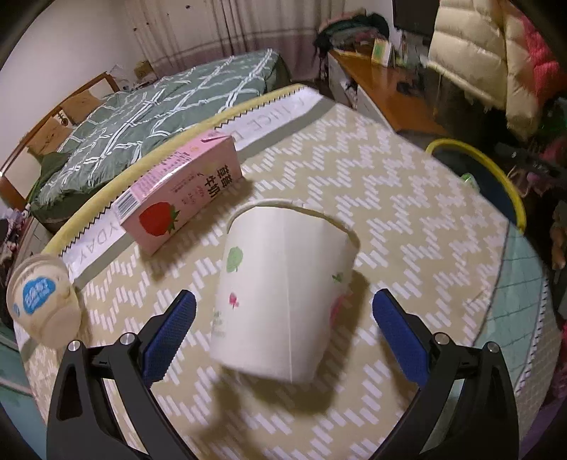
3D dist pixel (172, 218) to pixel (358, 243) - 15 centimetres
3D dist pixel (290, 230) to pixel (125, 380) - 10 centimetres
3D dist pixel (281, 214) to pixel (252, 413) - 12 centimetres
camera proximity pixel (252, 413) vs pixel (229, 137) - Pixel (252, 413)
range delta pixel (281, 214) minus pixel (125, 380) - 7 centimetres
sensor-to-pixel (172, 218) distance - 17 centimetres
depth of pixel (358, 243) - 13 centimetres
